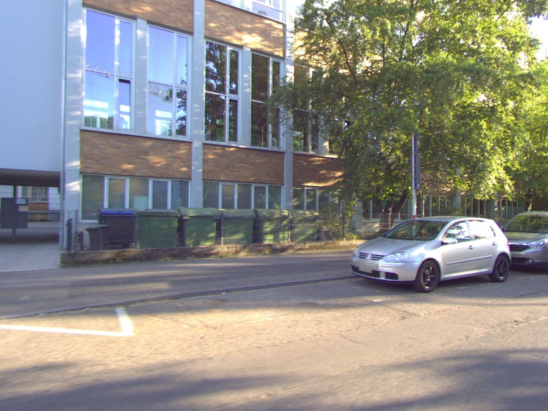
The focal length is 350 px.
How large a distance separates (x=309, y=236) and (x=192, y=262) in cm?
504

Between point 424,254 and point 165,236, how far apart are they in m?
7.26

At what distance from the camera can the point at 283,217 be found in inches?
491

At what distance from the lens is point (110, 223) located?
12.2 metres

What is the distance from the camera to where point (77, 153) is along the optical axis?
12.8m

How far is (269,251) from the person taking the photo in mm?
11960

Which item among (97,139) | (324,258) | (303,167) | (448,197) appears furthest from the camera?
(448,197)

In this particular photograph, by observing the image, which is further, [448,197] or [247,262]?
[448,197]

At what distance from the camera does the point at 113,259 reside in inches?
378

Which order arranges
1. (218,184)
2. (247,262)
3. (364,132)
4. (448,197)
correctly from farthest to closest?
1. (448,197)
2. (218,184)
3. (364,132)
4. (247,262)

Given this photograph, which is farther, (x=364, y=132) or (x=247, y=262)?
(x=364, y=132)

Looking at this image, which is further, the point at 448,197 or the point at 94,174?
the point at 448,197

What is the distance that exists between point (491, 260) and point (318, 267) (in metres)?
4.00

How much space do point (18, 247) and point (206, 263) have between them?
789 centimetres

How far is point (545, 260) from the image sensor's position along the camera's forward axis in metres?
9.24

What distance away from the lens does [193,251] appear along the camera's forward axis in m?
10.7

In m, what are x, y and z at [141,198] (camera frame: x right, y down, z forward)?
(-5.33, -0.28, 14.17)

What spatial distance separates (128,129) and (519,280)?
13624 millimetres

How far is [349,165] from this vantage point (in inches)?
534

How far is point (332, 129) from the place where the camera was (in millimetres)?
12817

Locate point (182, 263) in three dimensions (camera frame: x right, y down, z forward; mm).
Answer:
(-2451, 1499, 9429)

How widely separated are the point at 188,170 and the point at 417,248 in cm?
1045

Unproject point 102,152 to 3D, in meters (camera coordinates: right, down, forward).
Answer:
(-6.43, -1.91, 13.21)
